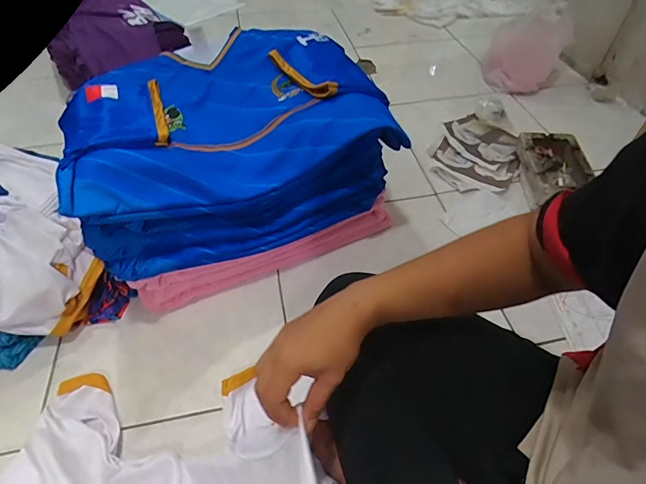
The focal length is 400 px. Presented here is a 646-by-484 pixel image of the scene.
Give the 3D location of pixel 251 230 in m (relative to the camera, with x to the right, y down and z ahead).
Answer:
(-0.128, -0.021, 0.710)

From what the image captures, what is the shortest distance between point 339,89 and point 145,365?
577mm

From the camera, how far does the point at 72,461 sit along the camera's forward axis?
55.5cm

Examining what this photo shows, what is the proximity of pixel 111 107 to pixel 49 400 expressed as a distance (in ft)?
1.655

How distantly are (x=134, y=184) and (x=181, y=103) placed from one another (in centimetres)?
21.8

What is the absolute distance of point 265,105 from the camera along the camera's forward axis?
2.408 feet

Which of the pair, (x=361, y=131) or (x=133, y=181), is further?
(x=361, y=131)

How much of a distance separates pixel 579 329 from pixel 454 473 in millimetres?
414

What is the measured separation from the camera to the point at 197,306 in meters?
0.740

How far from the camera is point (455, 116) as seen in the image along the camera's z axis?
3.950ft

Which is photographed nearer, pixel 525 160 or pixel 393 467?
pixel 393 467

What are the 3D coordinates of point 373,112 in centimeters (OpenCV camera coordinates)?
(8.6, -22.2, 67.8)

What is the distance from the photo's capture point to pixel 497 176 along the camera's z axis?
100.8cm

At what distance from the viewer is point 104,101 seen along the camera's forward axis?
71.2 cm

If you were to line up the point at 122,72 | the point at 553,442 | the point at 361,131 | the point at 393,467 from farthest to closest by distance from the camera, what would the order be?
the point at 122,72 → the point at 361,131 → the point at 393,467 → the point at 553,442

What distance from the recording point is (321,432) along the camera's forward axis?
1.728 feet

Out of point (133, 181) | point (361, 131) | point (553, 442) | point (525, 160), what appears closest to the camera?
point (553, 442)

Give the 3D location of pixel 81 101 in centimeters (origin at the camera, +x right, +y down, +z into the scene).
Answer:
(-44.1, -25.6, 72.3)

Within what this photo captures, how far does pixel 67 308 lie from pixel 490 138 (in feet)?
3.630

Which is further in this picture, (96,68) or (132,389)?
(96,68)

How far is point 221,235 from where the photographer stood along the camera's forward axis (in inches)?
26.98

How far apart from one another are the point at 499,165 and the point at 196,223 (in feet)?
2.578

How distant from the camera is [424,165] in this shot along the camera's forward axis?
1.011 metres
